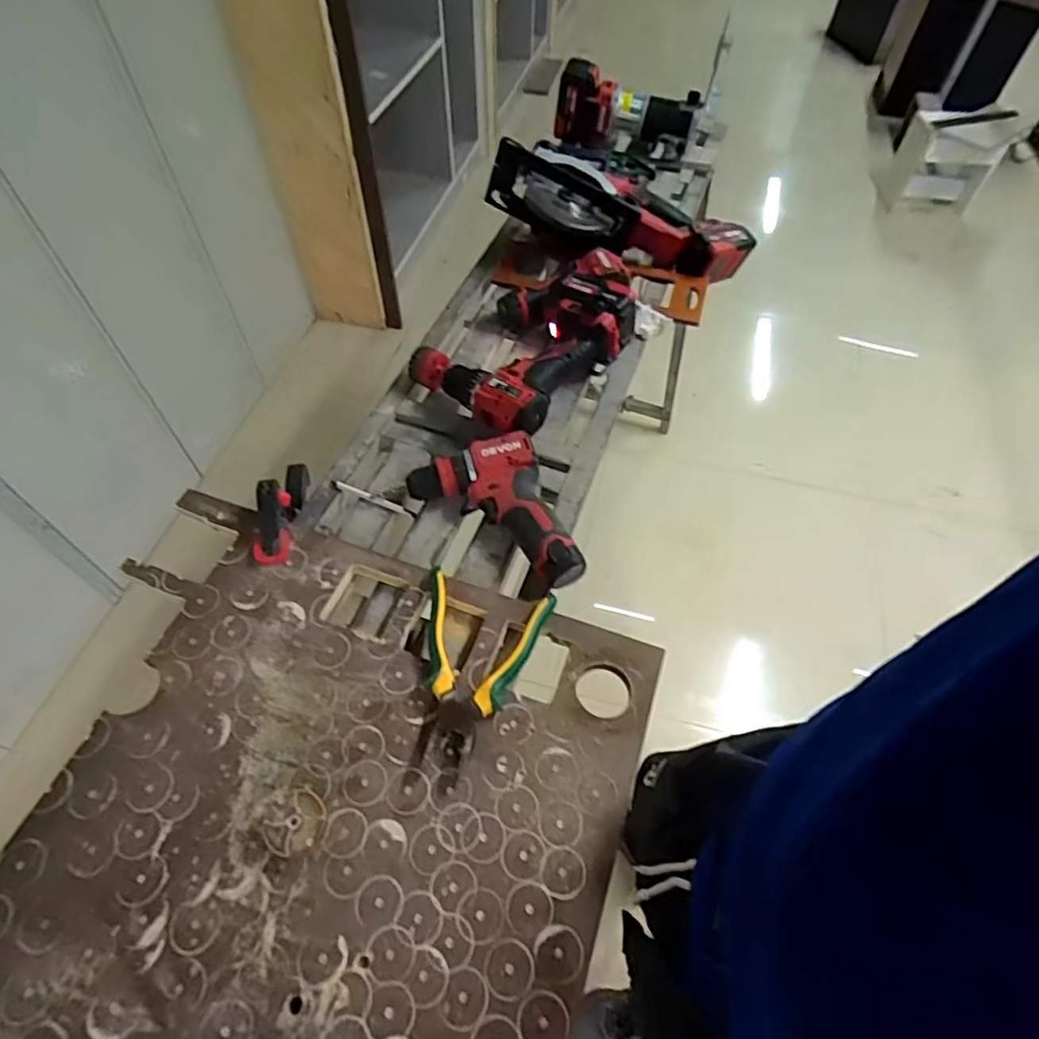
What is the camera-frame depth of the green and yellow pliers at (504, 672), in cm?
55.9
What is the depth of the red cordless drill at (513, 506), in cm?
67.4
